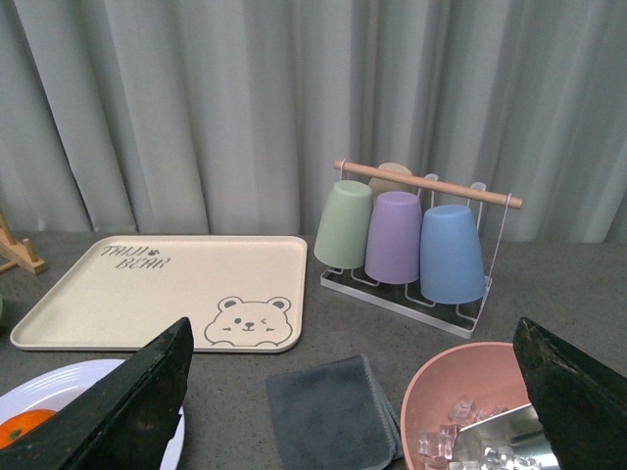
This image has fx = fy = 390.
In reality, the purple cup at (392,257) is 6.6 cm wide.
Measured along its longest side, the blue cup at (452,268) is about 11.8 cm.
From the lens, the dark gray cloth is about 39.9 cm away.
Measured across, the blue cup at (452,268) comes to 6.9 cm.
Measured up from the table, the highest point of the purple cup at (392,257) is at 16.3 cm.
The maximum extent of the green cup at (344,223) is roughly 12.0 cm.
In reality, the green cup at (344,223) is 6.7 cm wide.
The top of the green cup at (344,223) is 16.2 cm above the table.
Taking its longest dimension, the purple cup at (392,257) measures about 11.9 cm.
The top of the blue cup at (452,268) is 16.5 cm above the table.
